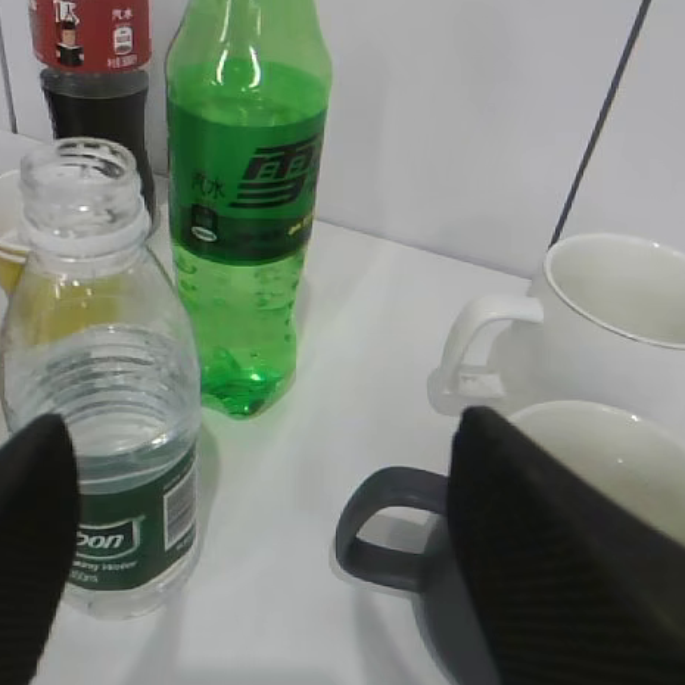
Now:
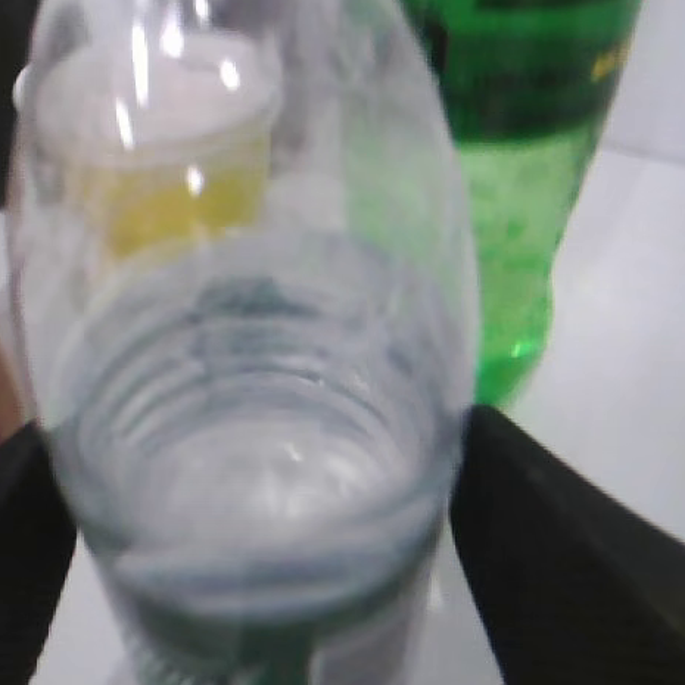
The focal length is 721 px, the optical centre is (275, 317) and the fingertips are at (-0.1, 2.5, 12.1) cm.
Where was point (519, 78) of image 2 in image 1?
[253, 235]
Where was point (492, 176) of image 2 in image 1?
[249, 275]
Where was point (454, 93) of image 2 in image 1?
[224, 240]
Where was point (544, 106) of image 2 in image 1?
[268, 247]
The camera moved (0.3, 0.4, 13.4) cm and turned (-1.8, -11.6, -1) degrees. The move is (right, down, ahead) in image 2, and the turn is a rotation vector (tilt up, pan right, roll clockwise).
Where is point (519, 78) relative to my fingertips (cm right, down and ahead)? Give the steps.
Same point in image 1: (253, 235)
Lens distortion: small
With the camera's turn undone = (253, 235) rotated by (1.8, 11.6, 1) degrees = (402, 211)
Shift in y = 211 - 78 = 133 px
Pixels from centre = 211 - 317 = -106 px
Depth = (focal length * move down - pixels from centre * move ahead) / shift = (721 * 0.4 - (-106) * 13.4) / 133 = (288.4 - (-1420.4)) / 133 = 1708.8 / 133 = 12.8 cm
Right of the camera = (x - centre x) * depth / focal length = (519 - 275) * 12.8 / 721 = 4.3 cm
Down from the camera = (y - centre y) * depth / focal length = (78 - 317) * 12.8 / 721 = -4.2 cm
From the fingertips = (right, down, depth) - fingertips = (4.3, -4.2, 12.8) - (-0.1, 2.5, 12.1) = (4.4, -6.7, 0.7) cm
Between the fingers? no
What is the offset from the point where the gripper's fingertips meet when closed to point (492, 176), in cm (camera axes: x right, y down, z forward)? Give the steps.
Same point in image 1: (249, 275)
Lens distortion: small
With the camera's turn undone = (249, 275) rotated by (1.8, 11.6, 1) degrees = (397, 252)
Shift in x = 397 - 492 = -95 px
Pixels from centre = 397 - 275 = 122 px
Depth = (focal length * move right - pixels from centre * move ahead) / shift = (721 * 0.3 - 122 * 13.4) / (-95) = (216.3 - 1634.8) / (-95) = -1418.5 / (-95) = 14.9 cm
Right of the camera = (x - centre x) * depth / focal length = (492 - 275) * 14.9 / 721 = 4.5 cm
Down from the camera = (y - centre y) * depth / focal length = (176 - 317) * 14.9 / 721 = -2.9 cm
From the fingertips = (right, down, depth) - fingertips = (4.5, -2.9, 14.9) - (-0.1, 2.5, 12.1) = (4.6, -5.4, 2.8) cm
Between the fingers? no
